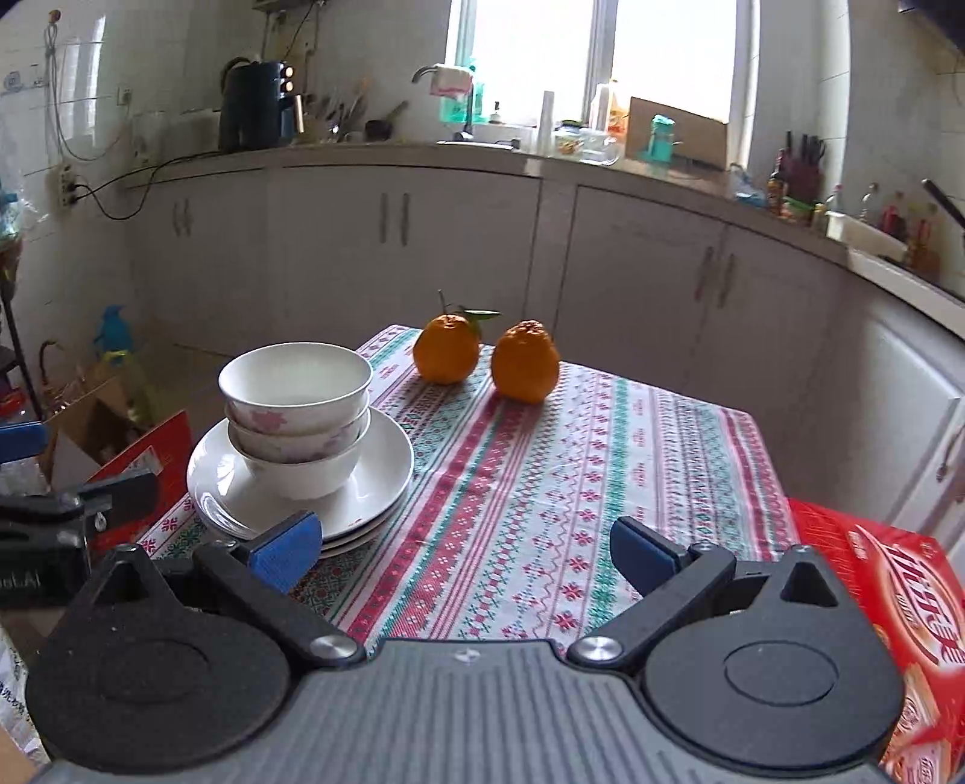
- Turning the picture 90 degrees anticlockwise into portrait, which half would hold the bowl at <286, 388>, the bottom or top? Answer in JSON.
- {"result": "bottom"}
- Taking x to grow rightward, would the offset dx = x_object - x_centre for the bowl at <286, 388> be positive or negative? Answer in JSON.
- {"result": "negative"}
